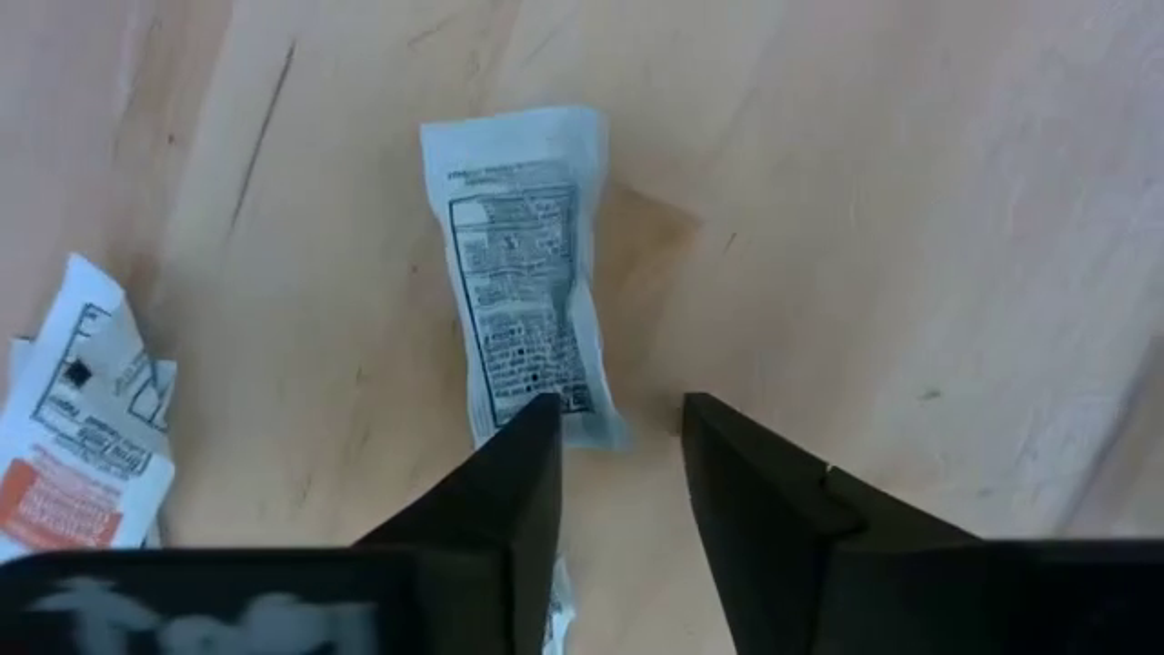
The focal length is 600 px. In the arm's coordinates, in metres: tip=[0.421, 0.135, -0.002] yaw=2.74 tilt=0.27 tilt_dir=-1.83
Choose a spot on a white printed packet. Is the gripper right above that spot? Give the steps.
White printed packet: pixel (86, 466)
Where the gripper would land: (636, 424)
Gap right in the picture ≈ -0.099 m
Gap up in the picture ≈ -0.007 m
Picture right, in the arm's axes = (cos(yaw), sin(yaw)) = (cos(2.74), sin(2.74)) = (-0.920, 0.391)
Picture up, in the arm's axes = (-sin(yaw), cos(yaw)) = (-0.391, -0.920)
Move = gap right * picture right + gap up * picture up = -0.099 * (-0.920, 0.391) + (-0.007) * (-0.391, -0.920) = (0.094, -0.032) m
New position = tip + move = (0.421, 0.135) + (0.094, -0.032) = (0.515, 0.103) m
Distance to move = sqrt(0.094^2 + (-0.032)^2) = 0.099 m
Lined up (within 0.02 m)? 0.099 >= 0.02, so no
